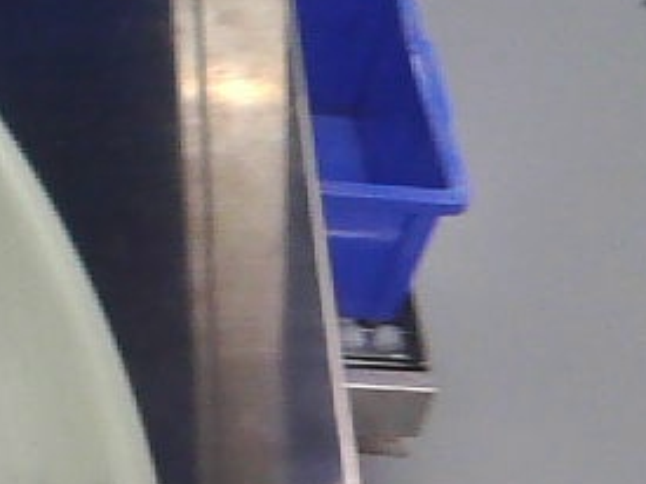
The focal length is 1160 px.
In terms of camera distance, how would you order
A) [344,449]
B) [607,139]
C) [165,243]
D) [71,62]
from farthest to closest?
[607,139] → [71,62] → [165,243] → [344,449]

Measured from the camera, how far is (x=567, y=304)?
141.6 cm

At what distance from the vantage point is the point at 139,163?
15.10 inches

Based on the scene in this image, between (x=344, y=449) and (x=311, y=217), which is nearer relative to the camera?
(x=344, y=449)

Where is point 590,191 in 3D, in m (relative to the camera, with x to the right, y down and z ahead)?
(0.339, -0.064, 1.557)

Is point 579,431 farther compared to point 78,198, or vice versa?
point 579,431

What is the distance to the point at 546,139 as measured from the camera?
1.623 m

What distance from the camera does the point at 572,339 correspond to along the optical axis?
4.524ft

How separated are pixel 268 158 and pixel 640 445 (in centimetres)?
99.6

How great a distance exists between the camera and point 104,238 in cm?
35.9

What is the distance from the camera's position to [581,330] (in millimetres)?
1391

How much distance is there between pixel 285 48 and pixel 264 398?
0.162 meters

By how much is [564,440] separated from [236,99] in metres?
0.955

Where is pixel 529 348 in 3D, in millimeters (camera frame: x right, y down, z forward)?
(232, 122, 1363)

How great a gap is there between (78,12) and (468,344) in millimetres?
974

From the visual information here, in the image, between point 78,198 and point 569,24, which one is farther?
point 569,24

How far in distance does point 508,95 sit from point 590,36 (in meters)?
0.194

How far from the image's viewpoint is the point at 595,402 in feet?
4.324

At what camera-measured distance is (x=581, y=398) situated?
1321 mm

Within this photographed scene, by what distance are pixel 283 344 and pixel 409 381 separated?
728 mm

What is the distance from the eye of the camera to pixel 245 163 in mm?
384

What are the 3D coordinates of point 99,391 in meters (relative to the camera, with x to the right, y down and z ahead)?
(-0.022, 0.015, 0.112)

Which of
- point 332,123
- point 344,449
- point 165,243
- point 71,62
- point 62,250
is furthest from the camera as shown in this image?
point 332,123
